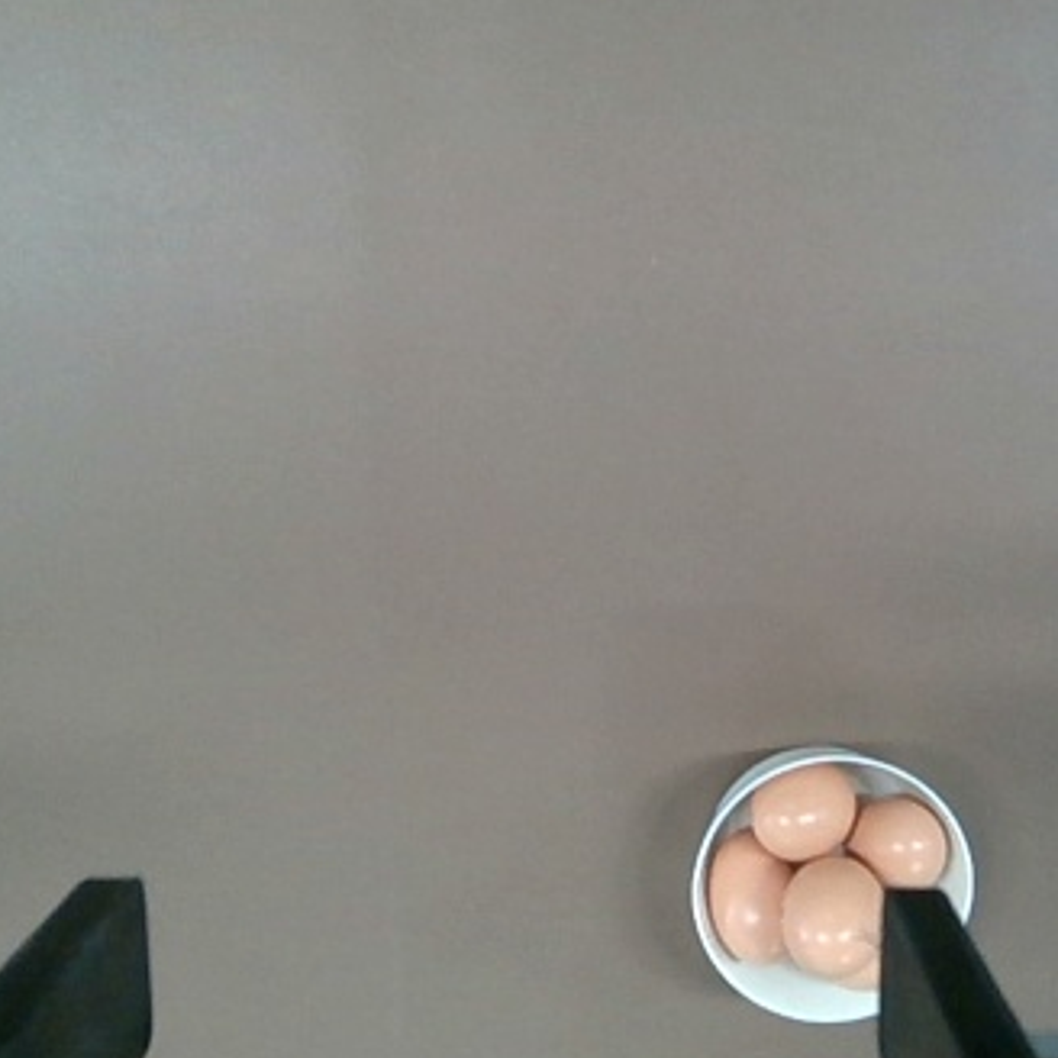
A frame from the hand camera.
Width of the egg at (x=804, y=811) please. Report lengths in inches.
1.8 in

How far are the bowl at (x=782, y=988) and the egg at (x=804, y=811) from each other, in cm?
8.0 cm

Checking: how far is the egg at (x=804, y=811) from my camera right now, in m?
0.513 m

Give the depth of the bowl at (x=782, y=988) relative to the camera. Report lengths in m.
0.525 m

